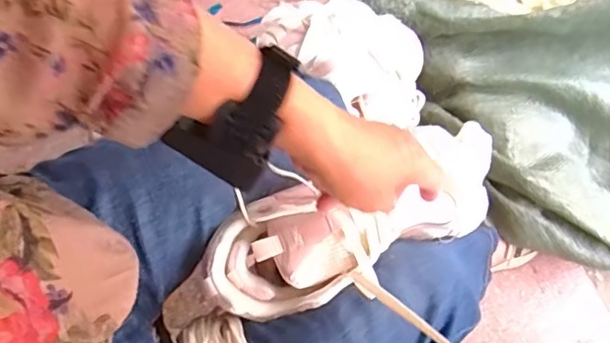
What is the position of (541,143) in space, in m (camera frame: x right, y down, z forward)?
(0.345, -0.040, 0.777)

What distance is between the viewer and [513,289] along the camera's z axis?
0.876 m

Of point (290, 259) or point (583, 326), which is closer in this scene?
point (290, 259)

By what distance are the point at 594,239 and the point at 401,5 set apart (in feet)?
1.505

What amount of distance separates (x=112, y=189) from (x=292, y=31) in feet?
1.059

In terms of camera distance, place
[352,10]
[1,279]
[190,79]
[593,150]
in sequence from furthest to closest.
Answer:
[593,150] → [352,10] → [190,79] → [1,279]

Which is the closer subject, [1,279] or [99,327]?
[1,279]

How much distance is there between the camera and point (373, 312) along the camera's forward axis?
425 mm

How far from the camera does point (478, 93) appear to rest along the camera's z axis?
2.691 feet

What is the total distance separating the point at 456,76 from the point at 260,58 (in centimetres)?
60.0

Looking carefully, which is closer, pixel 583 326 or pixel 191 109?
pixel 191 109

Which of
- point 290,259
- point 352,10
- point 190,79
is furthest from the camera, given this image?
point 352,10

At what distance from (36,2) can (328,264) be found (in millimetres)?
291

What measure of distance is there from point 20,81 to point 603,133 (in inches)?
31.14

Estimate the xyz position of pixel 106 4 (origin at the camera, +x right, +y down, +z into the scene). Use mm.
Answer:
(-89, -75, 240)

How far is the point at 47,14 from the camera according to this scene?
224mm

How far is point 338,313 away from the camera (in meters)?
0.423

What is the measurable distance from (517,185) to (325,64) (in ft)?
1.164

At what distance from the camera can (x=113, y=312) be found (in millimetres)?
294

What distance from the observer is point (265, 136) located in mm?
295

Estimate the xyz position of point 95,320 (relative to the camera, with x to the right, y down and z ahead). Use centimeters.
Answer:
(-11.1, 7.8, 28.2)

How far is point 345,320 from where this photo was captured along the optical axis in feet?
1.381

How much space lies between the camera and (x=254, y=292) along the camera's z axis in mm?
452
